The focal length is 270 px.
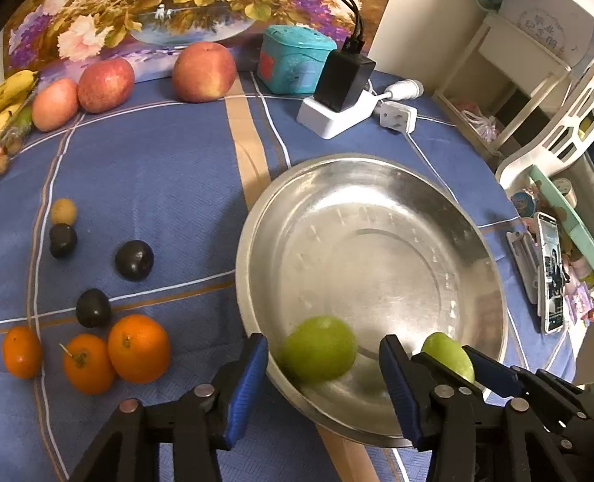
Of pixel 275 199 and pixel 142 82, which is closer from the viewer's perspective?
pixel 275 199

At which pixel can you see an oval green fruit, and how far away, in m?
(446, 353), 0.132 m

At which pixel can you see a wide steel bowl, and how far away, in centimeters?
(360,162), 22.5 centimeters

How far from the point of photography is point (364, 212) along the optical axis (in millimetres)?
235

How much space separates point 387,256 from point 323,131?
0.510ft

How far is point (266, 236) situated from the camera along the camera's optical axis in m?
0.176

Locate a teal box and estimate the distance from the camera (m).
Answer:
(294, 65), 0.275 m

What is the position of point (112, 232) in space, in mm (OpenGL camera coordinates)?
(-142, 11, -170)

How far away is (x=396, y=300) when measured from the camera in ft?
0.656

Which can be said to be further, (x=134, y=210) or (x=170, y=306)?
(x=134, y=210)

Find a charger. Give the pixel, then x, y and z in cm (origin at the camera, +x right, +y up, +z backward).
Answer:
[337,107], at (4.1, 14.5, -26.0)

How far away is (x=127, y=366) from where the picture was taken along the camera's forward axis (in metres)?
0.111

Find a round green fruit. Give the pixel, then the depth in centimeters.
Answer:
(318,347), 12.6 centimeters

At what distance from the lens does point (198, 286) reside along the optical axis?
169 mm

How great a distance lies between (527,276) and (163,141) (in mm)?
461

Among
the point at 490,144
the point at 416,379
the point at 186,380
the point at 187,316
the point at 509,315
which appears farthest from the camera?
the point at 490,144

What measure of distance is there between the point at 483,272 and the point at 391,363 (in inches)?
7.36

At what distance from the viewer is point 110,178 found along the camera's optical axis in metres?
0.191

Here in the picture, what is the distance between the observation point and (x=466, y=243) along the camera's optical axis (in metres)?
0.226

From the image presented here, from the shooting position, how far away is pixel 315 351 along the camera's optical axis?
125 mm

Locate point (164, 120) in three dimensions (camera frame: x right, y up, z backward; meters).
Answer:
(-0.143, 0.131, -0.240)
